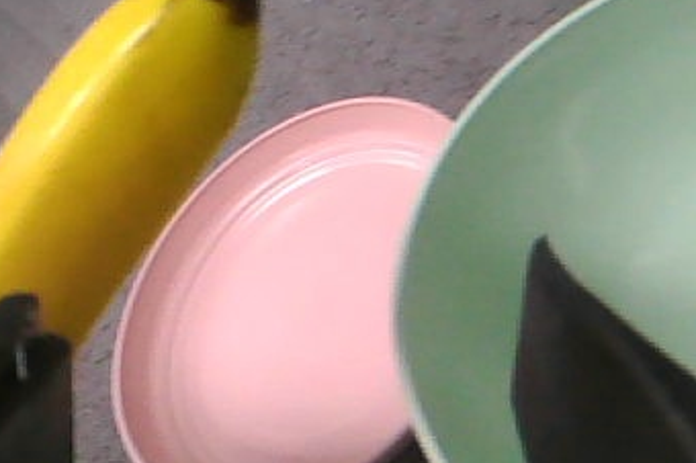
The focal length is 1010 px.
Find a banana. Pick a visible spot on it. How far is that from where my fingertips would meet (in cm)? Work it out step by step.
Where the fingertips would meet: pixel (291, 359), depth ≈ 11.7 cm
Banana: pixel (129, 117), depth ≈ 20.6 cm
Ahead = object depth - fingertip depth = 20.6 - 11.7 = 8.9 cm
Right of the fingertips ≈ -3.1 cm
Down from the fingertips ≈ -2.5 cm
Straight-line distance = √(ahead² + right² + down²) = √(8.9² + (-3.1)² + (-2.5)²) = 9.8 cm
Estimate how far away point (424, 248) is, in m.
0.312
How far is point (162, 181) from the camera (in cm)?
21.5
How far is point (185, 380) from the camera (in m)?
0.458
